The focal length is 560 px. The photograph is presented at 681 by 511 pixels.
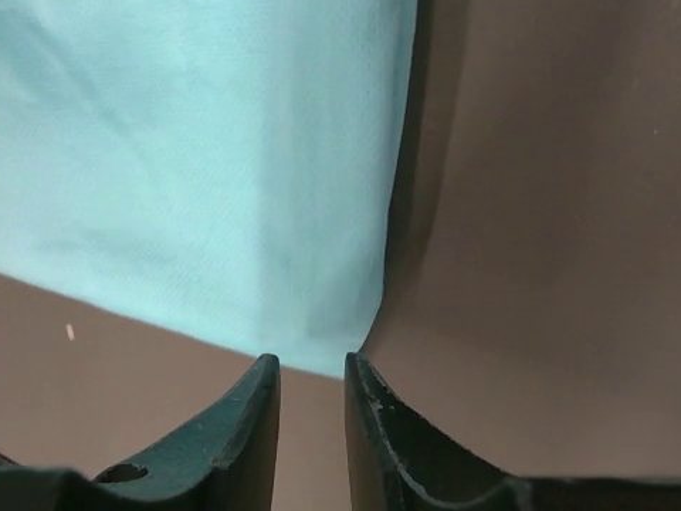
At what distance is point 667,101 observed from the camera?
4.65 inches

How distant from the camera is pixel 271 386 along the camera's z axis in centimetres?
12.3

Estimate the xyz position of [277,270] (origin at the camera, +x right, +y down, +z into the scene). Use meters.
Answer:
(-0.018, 0.004, 0.160)

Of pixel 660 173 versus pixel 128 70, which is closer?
pixel 660 173

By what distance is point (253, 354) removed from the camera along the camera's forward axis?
0.178 m

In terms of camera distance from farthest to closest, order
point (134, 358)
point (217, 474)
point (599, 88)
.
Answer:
point (134, 358), point (599, 88), point (217, 474)

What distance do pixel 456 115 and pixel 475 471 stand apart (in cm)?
9.0

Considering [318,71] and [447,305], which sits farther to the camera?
[447,305]

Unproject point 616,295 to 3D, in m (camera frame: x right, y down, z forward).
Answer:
(0.067, 0.010, 0.136)

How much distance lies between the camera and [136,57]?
5.81 inches

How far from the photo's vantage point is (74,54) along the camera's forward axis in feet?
0.501

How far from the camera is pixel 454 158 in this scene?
14.1 centimetres

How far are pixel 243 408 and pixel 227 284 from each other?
0.242ft

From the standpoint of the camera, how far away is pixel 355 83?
0.424ft

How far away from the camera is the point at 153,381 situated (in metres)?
0.226

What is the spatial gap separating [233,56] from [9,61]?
0.240ft

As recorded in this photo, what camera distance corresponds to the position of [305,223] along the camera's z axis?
0.492 ft

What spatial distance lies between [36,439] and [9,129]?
0.629 feet

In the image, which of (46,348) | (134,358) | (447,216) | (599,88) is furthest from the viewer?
(46,348)

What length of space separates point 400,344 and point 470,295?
28 mm

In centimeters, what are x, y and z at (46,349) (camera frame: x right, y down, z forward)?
(-13.7, 4.4, 25.2)

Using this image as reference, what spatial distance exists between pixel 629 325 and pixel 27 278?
0.644ft

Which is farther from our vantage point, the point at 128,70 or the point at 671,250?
the point at 128,70
